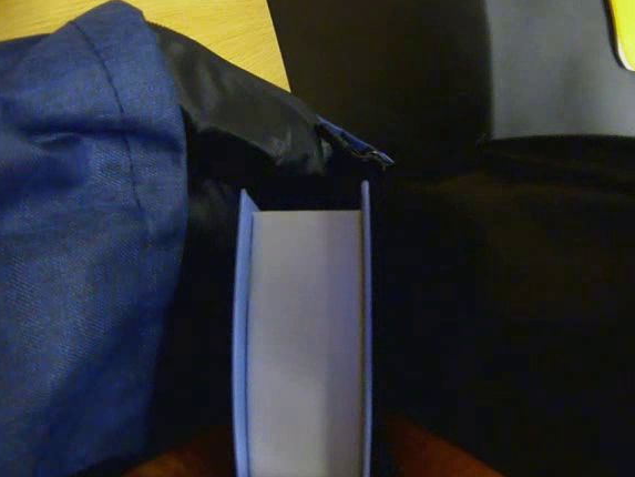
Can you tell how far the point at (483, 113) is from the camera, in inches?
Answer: 9.9 inches
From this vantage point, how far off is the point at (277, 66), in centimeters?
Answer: 24.9 centimeters
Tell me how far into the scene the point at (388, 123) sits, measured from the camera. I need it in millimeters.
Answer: 281 millimeters
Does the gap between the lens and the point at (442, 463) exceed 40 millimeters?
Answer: yes
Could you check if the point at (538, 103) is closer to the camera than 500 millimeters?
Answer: yes
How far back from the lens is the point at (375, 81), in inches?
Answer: 10.1 inches
